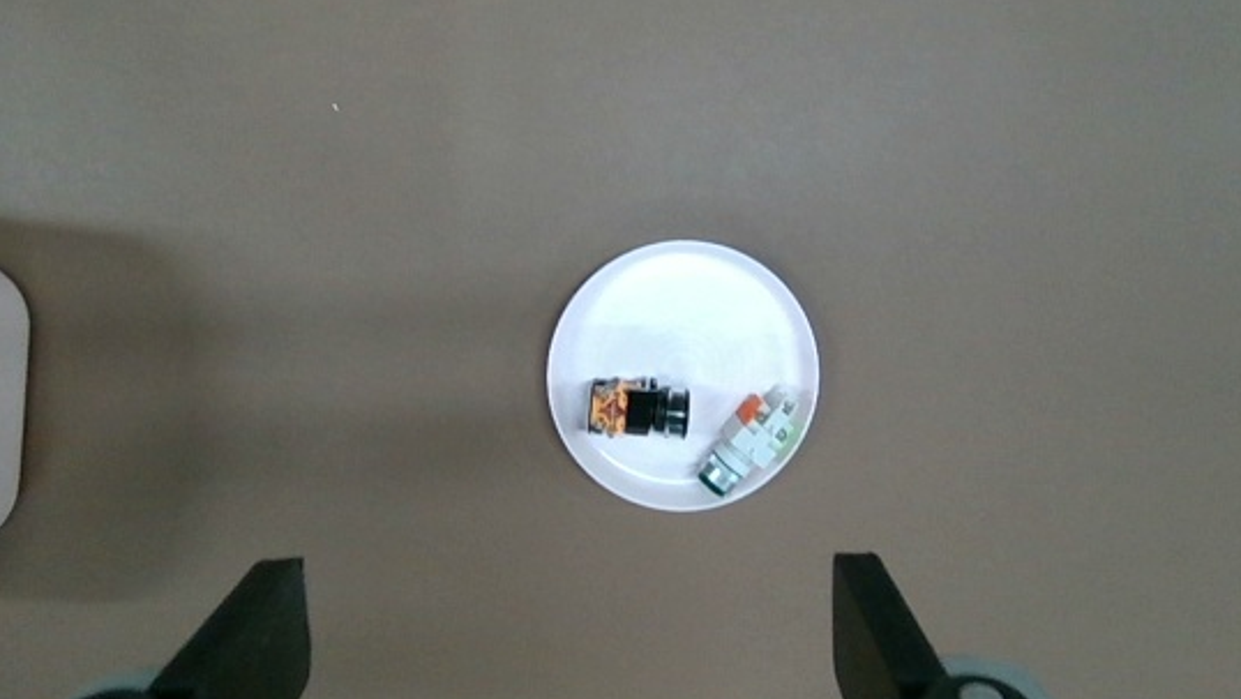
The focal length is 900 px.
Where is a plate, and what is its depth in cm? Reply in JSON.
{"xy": [697, 314], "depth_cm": 61.6}
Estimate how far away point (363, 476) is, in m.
0.616
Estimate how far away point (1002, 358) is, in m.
0.629
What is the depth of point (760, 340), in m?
0.618
